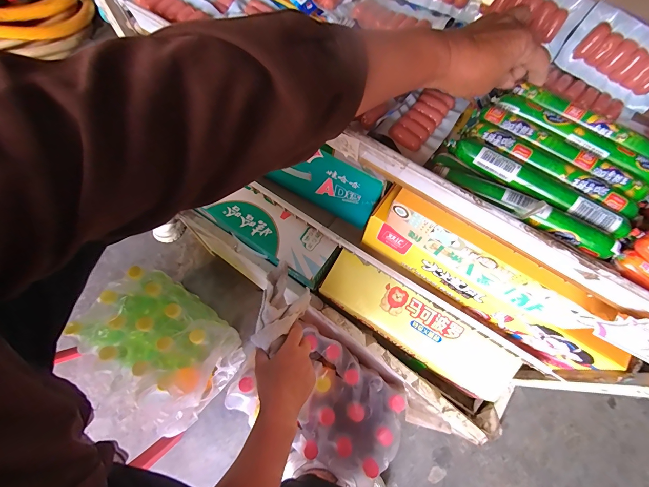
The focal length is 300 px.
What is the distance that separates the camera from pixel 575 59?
13.89 inches

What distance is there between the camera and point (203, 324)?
0.658 metres

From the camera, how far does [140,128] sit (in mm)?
164

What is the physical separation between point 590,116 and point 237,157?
0.339 meters

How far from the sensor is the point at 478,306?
438mm

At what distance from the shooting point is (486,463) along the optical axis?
75.9 centimetres

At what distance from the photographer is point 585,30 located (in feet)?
1.114

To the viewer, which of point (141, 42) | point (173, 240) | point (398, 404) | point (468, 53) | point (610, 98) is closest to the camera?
point (141, 42)

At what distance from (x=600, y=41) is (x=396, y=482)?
3.044ft

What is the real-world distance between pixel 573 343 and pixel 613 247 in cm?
19.1

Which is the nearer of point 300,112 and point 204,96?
point 204,96

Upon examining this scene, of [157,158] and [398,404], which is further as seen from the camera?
[398,404]

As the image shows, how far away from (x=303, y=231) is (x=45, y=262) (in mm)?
423

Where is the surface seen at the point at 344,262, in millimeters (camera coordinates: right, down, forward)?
(38, 35, 564)

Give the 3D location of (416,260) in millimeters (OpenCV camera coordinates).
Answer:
(140, 26, 458)

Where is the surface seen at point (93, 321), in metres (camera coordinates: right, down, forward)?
(-0.507, 0.171, 0.654)

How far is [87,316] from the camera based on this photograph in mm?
660

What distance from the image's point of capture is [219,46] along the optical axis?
6.84 inches

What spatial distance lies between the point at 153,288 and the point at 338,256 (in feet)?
1.442

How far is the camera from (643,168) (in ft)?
0.906

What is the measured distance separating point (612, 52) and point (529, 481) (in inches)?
36.28

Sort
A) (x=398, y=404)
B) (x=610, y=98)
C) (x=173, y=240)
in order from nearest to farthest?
(x=610, y=98)
(x=398, y=404)
(x=173, y=240)

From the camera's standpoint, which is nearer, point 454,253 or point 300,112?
point 300,112
